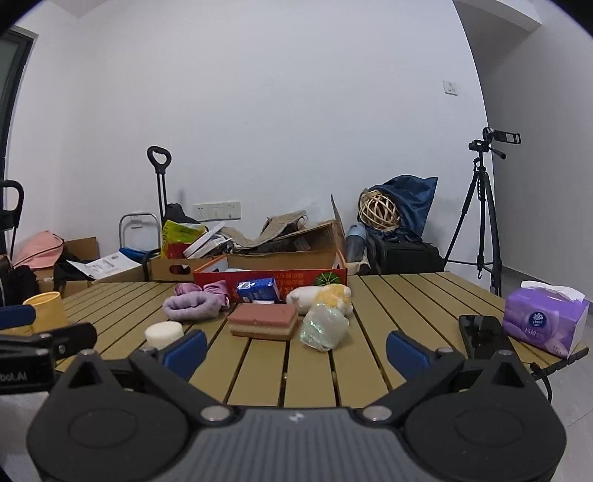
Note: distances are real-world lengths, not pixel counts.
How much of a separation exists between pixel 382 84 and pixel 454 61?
555mm

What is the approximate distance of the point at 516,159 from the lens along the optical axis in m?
1.733

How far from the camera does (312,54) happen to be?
1136 mm

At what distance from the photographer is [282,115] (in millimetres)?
1223

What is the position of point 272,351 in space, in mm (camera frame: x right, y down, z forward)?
(-35, 117, 374)

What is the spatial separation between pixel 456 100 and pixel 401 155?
534 millimetres

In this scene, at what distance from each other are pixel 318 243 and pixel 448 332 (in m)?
0.620

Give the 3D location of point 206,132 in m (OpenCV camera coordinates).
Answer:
(-0.472, -0.704, 1.256)

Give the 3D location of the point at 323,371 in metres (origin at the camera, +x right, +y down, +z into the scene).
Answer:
(0.031, 0.126, 0.319)

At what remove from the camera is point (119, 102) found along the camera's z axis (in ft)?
3.968

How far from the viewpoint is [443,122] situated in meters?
1.169

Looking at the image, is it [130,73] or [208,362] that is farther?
[130,73]

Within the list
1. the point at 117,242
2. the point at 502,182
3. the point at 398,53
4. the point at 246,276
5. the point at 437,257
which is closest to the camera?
the point at 246,276

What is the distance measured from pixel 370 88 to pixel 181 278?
1259mm

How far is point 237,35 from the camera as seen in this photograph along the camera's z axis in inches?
43.94

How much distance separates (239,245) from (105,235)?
1.129 metres

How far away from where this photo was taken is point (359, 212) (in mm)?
1206

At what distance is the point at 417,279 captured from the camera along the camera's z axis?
2.260 feet

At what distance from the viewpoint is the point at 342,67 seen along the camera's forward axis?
1145mm

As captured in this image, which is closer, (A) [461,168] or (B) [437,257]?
(B) [437,257]

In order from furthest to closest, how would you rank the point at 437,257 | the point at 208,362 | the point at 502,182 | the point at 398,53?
the point at 502,182 > the point at 398,53 > the point at 437,257 > the point at 208,362

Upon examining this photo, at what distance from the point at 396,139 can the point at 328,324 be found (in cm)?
120.2

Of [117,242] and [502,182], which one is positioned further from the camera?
[502,182]
